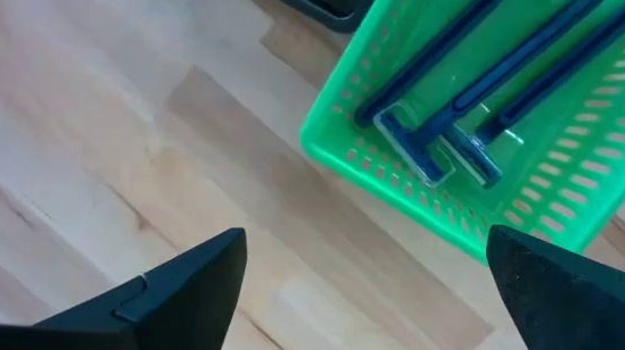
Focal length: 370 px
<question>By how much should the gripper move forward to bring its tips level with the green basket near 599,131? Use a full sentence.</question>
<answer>The fingertips would come level with the green basket near 599,131 after a forward move of 6.1 cm.</answer>
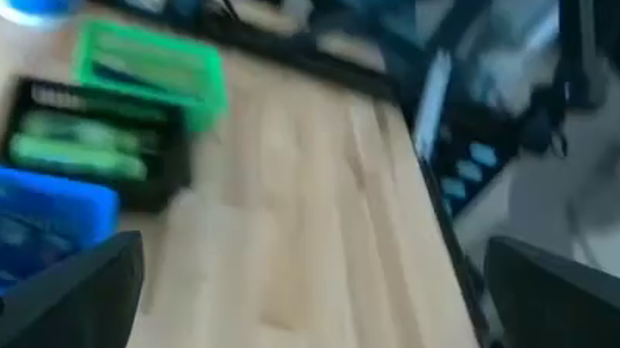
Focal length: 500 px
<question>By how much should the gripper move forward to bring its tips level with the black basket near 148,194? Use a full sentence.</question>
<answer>The fingertips would come level with the black basket near 148,194 after a forward move of 30.5 cm.</answer>
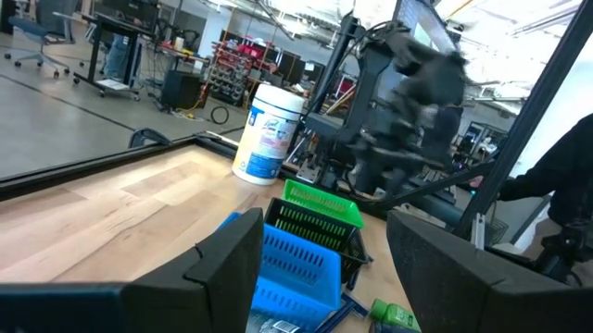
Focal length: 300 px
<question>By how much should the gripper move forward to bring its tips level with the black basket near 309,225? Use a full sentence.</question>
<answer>The fingertips would come level with the black basket near 309,225 after a forward move of 33.1 cm.</answer>
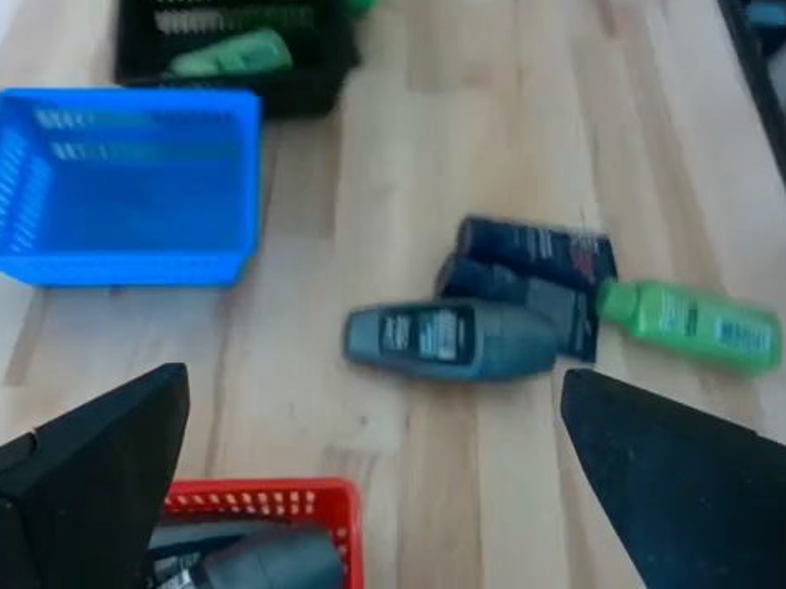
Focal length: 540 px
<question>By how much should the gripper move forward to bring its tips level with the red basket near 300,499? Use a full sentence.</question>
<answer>The fingertips would come level with the red basket near 300,499 after a forward move of 10.0 cm.</answer>
